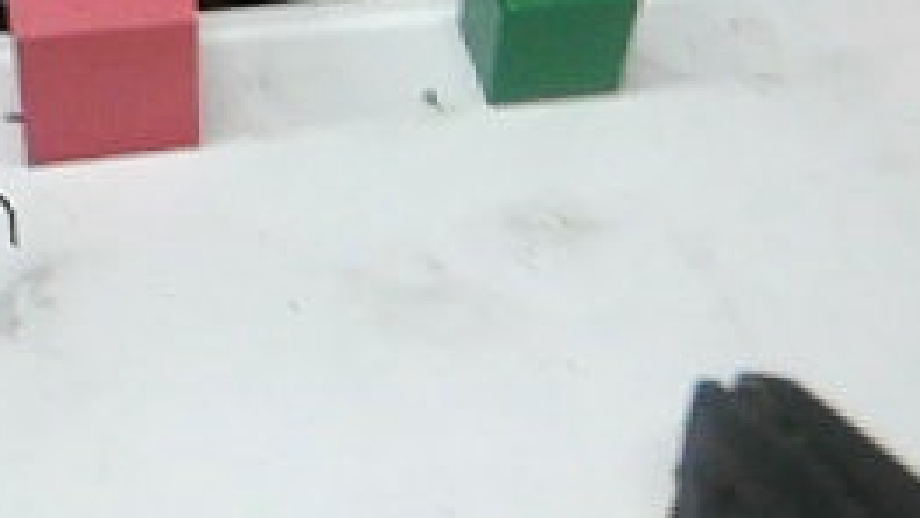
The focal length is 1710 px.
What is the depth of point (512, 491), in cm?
48.3
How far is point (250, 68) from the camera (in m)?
0.610
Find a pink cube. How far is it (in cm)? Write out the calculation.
Position in the image: (103, 15)
Edges: (15, 43), (196, 22)
Size in the image = √((196 - 15)² + (43 - 22)²) = 182 px
Real size ≈ 5.6 cm
Depth = focal length × real size / size in the image = 1710 × 5.6 / 182 = 52.6 cm
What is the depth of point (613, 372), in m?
0.515
